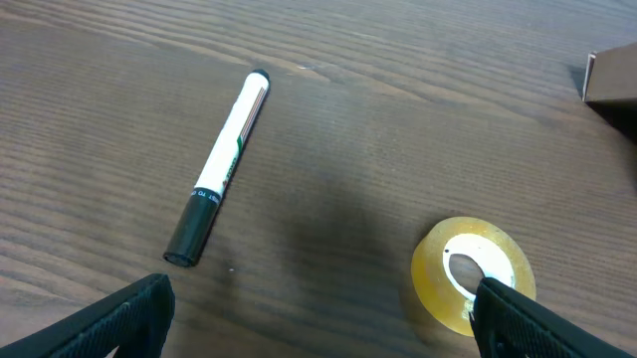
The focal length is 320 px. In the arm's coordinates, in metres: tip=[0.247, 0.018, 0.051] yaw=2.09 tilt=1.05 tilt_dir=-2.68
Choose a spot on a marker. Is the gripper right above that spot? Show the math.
Marker: pixel (182, 254)
Spot straight below the gripper: (303, 331)
Error right in the image ≈ -0.059 m
Error up in the image ≈ 0.032 m
Image right, in the arm's axes = (cos(yaw), sin(yaw)) = (cos(2.09), sin(2.09)) = (-0.496, 0.868)
Image up, in the arm's axes = (-sin(yaw), cos(yaw)) = (-0.868, -0.496)
Move = error right × image right + error up × image up = -0.059 × (-0.496, 0.868) + 0.032 × (-0.868, -0.496) = (0.001, -0.067) m
Goal = tip + move = (0.247, 0.018) + (0.001, -0.067) = (0.248, -0.049) m
Distance to move = √(0.001² + (-0.067)²) = 0.067 m
Lined up (within 0.02 m)? 0.067 ≥ 0.02, so no
